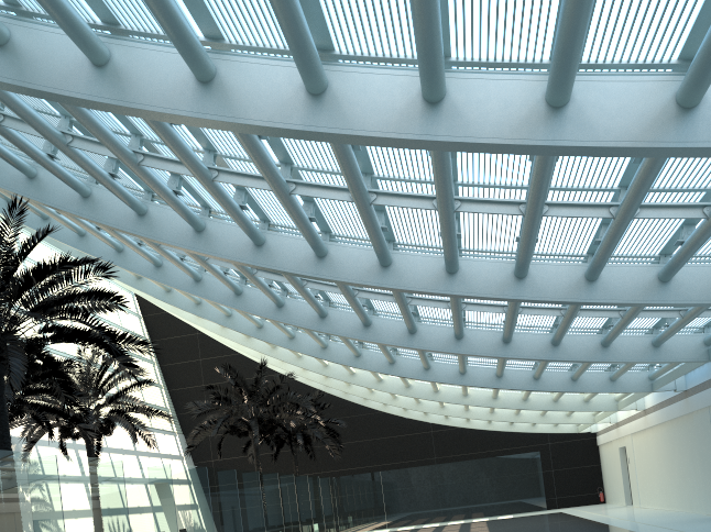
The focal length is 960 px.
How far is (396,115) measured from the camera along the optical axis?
27.1 feet

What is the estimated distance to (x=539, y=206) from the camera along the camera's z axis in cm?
1069

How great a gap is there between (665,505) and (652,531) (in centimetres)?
948

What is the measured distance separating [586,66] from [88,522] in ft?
35.1

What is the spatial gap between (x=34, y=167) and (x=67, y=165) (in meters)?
0.54

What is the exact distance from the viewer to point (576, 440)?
142ft

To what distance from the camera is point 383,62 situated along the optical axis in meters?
8.53

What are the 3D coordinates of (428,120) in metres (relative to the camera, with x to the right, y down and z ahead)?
(0.57, -1.11, 8.22)

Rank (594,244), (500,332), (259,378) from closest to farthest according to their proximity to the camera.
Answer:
1. (594,244)
2. (500,332)
3. (259,378)

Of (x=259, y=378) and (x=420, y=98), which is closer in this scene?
(x=420, y=98)

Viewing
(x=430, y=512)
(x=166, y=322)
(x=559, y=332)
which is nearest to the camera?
(x=559, y=332)

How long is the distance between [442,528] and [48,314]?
26.3 metres

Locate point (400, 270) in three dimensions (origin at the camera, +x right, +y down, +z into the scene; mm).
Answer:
(637, 94, 14298)

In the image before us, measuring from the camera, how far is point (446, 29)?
7.91 metres

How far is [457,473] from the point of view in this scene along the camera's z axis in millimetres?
42352

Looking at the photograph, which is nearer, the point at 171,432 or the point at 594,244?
the point at 594,244

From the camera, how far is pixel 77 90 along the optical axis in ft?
28.5

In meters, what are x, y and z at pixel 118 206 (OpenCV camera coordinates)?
(-3.63, -0.90, 15.08)

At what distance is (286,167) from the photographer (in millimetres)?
11693

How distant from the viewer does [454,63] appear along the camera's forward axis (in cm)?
840

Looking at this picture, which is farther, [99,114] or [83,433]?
[83,433]

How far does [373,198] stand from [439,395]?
835 inches

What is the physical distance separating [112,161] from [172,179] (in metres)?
0.91
